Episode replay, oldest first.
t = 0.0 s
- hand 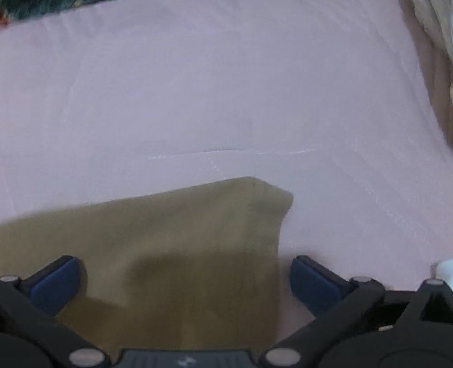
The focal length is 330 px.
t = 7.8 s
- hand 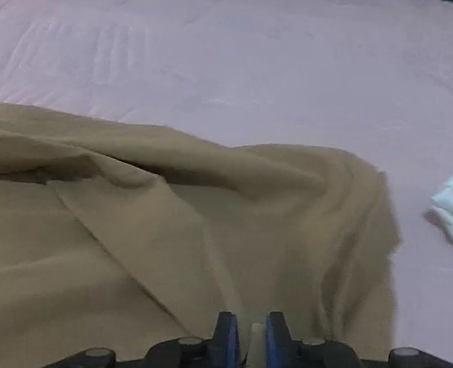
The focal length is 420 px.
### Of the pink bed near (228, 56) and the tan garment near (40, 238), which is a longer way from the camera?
Between the pink bed near (228, 56) and the tan garment near (40, 238), the one lying at greater depth is the pink bed.

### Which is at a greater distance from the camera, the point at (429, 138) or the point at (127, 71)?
Comparing the point at (429, 138) with the point at (127, 71), the object at greater depth is the point at (127, 71).

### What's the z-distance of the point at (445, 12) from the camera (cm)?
The camera sees the point at (445, 12) at a depth of 52.6 cm.

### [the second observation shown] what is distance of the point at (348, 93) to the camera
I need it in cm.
Looking through the camera, the point at (348, 93) is about 36.9 cm away.

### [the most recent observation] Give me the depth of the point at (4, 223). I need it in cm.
Relative to the camera, the point at (4, 223) sits at a depth of 22.5 cm.

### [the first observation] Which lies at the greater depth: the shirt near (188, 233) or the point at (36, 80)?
Checking the shirt near (188, 233) against the point at (36, 80), the farther from the camera turns out to be the point at (36, 80).

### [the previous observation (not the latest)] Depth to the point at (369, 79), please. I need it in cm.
The camera sees the point at (369, 79) at a depth of 23.1 cm.

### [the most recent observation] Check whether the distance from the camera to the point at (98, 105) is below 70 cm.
yes

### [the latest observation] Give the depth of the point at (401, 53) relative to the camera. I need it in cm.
In camera coordinates, the point at (401, 53) has a depth of 43.0 cm.

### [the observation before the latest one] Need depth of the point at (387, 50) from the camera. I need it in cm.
From where the picture was taken, the point at (387, 50) is about 25.4 cm away.

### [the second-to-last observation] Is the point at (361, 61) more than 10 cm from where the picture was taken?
yes

